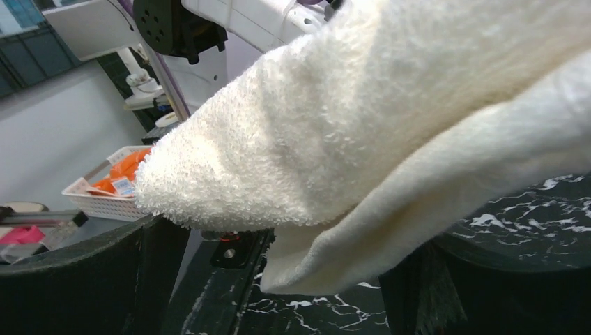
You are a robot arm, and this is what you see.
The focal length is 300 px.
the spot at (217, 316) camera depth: 440 mm
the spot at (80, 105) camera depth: 2270 mm
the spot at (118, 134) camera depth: 2550 mm
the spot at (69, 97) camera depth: 2203 mm
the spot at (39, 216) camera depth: 778 mm
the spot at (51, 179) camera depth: 2033 mm
